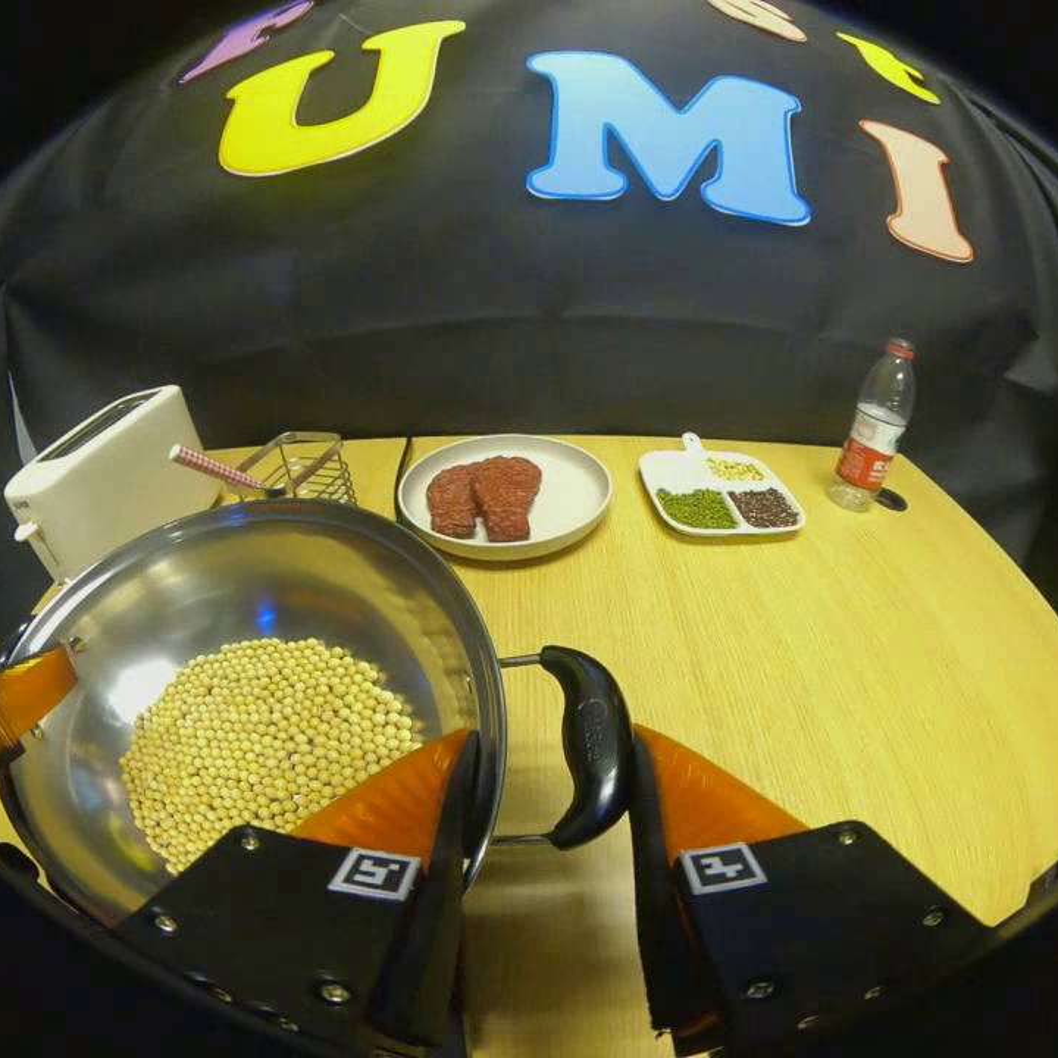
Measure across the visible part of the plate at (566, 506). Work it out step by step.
Actual span: about 21.1 cm
Opposite edges: (396, 498), (612, 498)
Span in pixels = 612 - 396 = 216 px
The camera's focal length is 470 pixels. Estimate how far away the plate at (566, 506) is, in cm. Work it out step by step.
Distance from the camera = focal length * actual span / span in pixels = 470 * 21.1 / 216 = 45.9 cm
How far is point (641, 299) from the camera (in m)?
0.49
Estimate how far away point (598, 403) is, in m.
0.58
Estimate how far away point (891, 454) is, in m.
0.41
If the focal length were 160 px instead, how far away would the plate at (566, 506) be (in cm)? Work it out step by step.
Distance from the camera = focal length * actual span / span in pixels = 160 * 21.1 / 216 = 15.6 cm
